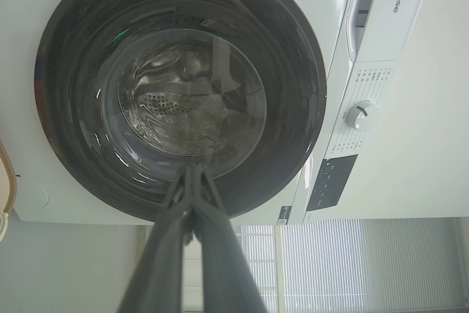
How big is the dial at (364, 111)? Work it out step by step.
Actual span ≈ 5.6 cm
Opposite edges: (355, 129), (370, 101)
Apparent span = √((370 - 355)² + (129 - 101)²) = 32 px
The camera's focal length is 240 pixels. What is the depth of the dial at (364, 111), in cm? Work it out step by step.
Distance from the camera = focal length × actual span / apparent span = 240 × 5.6 / 32 = 42.0 cm
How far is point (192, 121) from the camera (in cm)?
49.8
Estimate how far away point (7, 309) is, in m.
0.610
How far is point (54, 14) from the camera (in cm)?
33.2
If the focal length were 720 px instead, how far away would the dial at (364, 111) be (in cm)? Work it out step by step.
Distance from the camera = focal length × actual span / apparent span = 720 × 5.6 / 32 = 126.0 cm
